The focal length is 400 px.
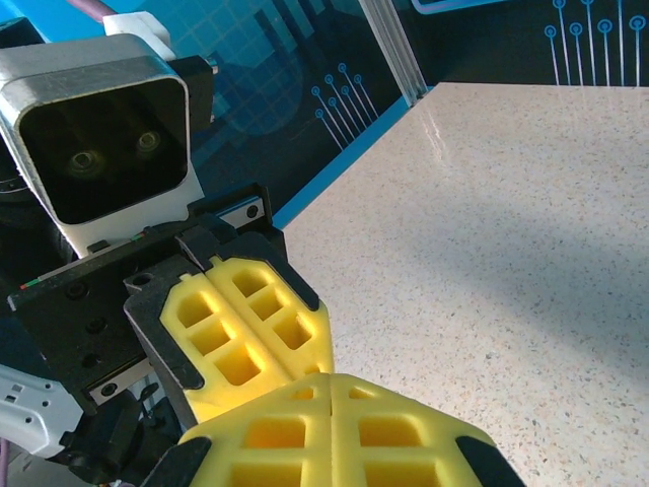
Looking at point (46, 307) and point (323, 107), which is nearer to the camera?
point (46, 307)

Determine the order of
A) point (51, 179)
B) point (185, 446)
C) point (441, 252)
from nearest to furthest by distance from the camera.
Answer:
1. point (185, 446)
2. point (51, 179)
3. point (441, 252)

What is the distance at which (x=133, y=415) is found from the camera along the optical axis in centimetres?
45.5

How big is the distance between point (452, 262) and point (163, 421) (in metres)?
0.454

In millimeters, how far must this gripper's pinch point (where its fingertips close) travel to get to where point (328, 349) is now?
29

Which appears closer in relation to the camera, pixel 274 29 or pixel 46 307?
pixel 46 307

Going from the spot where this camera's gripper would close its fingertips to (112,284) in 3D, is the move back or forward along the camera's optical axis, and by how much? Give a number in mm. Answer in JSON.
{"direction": "forward", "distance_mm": 40}

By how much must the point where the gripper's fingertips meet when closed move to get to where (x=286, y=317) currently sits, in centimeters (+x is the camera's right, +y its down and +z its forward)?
(-1.4, -1.3, 3.2)

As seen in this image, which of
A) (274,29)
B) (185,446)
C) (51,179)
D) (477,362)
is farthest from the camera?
(274,29)

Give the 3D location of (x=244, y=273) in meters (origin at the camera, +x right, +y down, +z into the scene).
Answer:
(-0.027, 0.009, 0.134)

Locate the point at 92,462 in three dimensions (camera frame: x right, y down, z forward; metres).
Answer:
(-0.241, 0.222, 0.406)

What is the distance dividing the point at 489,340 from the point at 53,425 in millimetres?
443

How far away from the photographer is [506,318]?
407 mm

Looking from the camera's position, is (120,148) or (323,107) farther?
(323,107)

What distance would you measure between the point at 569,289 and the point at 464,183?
23.0 centimetres

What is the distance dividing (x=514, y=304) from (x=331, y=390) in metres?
0.386

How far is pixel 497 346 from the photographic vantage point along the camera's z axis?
0.393 meters

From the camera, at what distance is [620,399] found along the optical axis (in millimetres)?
313

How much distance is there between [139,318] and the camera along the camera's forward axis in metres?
0.117

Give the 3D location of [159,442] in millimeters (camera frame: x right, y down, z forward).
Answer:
(-206, 243, 488)

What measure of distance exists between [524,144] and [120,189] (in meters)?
0.573

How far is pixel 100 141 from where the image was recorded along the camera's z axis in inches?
4.21

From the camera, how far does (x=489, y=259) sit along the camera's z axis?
466 millimetres

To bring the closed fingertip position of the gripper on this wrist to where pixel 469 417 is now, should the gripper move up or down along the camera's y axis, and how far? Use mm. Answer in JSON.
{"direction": "down", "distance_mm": 122}

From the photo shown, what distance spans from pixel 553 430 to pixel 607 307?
0.415 ft

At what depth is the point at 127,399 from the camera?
1.500 ft

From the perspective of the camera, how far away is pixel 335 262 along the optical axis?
1.995 ft
